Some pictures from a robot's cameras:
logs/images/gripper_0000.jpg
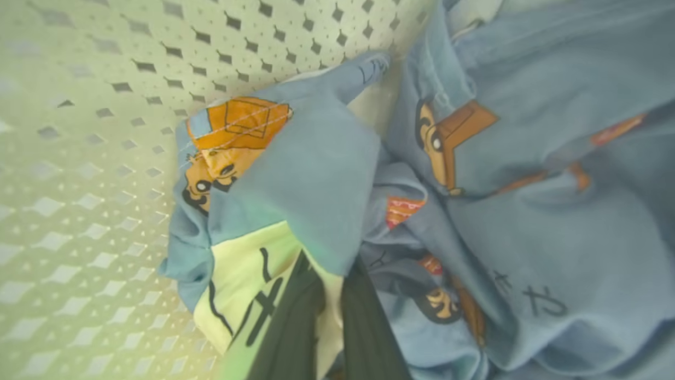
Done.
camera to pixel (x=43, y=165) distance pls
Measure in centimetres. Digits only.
9.1
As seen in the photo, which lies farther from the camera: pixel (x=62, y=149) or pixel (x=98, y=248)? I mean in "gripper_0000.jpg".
pixel (x=98, y=248)
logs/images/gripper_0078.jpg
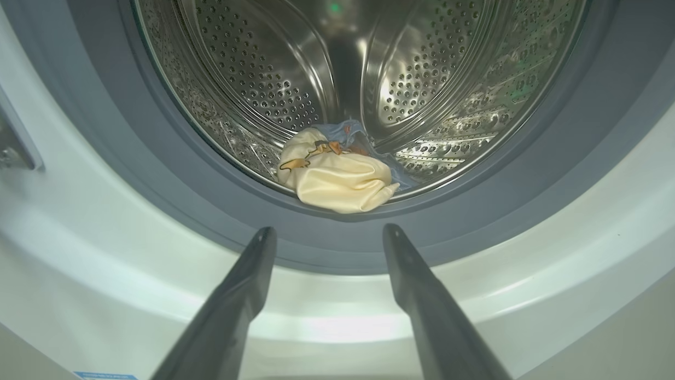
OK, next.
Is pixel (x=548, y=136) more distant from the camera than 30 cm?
No.
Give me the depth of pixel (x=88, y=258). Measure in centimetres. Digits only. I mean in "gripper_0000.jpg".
11.3
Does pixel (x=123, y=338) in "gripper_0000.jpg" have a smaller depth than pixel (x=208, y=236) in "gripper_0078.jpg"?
Yes.
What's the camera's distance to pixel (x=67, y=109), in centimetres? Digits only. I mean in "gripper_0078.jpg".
12.0
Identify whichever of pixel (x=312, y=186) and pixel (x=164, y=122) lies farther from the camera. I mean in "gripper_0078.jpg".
pixel (x=312, y=186)
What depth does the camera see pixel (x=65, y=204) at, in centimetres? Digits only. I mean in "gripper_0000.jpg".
10.4
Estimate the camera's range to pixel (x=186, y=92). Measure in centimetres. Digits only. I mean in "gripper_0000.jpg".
10.8
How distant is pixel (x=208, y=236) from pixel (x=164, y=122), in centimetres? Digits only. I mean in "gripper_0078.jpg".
7.8
